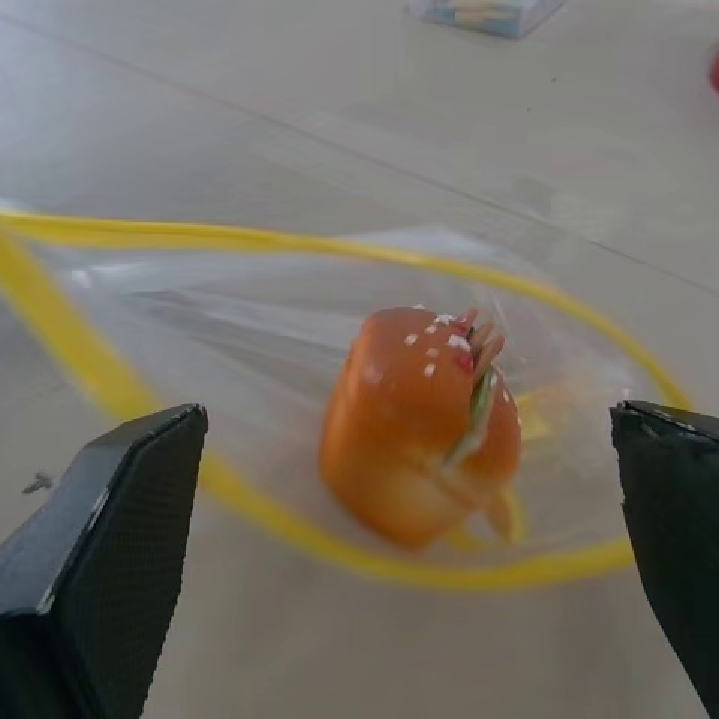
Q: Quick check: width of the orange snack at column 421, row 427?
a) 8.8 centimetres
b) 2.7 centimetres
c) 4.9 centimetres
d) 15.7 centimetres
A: c
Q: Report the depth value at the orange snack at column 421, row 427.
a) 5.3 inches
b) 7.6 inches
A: a
